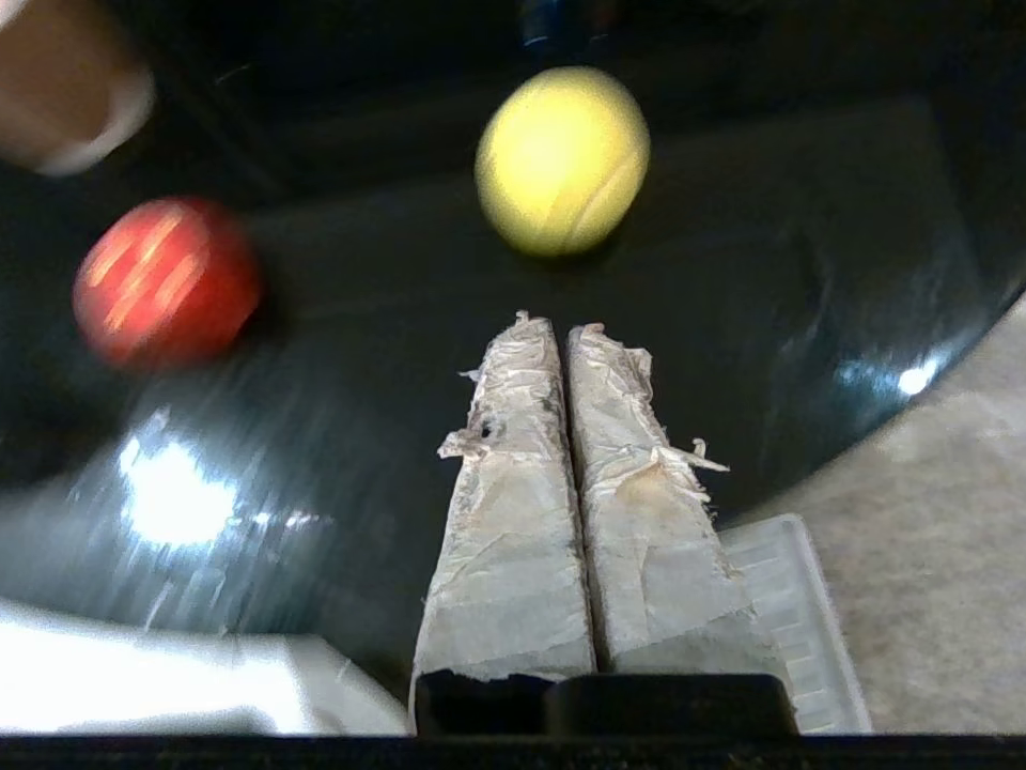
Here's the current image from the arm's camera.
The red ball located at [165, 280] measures 9.7 cm across.
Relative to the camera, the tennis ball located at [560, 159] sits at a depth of 27.2 cm.
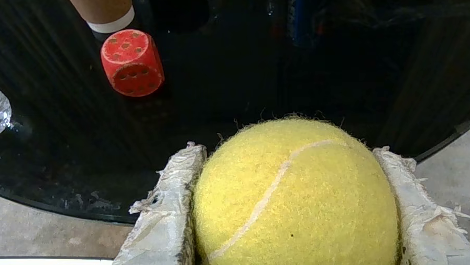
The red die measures 5.5 cm across.
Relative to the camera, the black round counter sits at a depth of 35.4 cm.
